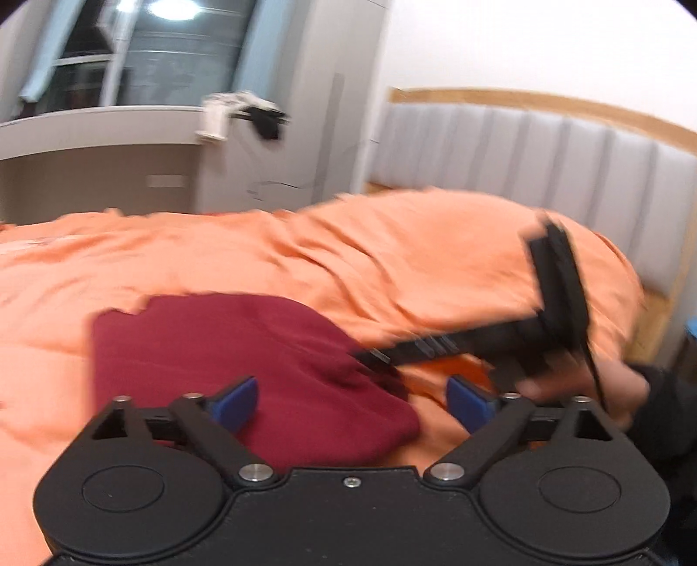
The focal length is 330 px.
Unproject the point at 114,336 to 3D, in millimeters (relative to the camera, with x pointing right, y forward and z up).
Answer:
(-204, 224, -31)

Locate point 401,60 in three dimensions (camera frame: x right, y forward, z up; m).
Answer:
(0.294, 1.563, 1.450)

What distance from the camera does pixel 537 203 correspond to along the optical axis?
91.6 cm

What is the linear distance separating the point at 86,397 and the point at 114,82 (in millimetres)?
2440

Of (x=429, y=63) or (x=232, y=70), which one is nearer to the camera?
(x=429, y=63)

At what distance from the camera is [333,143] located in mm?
1876

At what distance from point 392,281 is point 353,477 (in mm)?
450

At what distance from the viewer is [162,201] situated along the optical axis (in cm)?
187.2

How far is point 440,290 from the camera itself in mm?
503

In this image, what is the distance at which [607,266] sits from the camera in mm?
503

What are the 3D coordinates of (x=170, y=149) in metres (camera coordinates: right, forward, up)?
(-1.218, 1.760, 1.003)

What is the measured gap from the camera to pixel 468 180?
43.79 inches

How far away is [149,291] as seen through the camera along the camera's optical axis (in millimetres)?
359

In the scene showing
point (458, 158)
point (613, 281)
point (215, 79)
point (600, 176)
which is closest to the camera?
point (613, 281)

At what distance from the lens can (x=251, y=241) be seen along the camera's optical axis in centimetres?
57.1

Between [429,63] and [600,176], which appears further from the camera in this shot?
[429,63]

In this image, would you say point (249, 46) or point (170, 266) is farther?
point (249, 46)

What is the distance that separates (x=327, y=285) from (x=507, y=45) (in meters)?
1.476

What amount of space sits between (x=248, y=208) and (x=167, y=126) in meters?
0.679

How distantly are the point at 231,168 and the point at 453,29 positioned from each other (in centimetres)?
145.2

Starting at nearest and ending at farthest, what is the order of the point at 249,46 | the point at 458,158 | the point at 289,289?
the point at 289,289 < the point at 458,158 < the point at 249,46

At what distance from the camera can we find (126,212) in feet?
5.722

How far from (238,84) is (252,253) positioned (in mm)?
1918
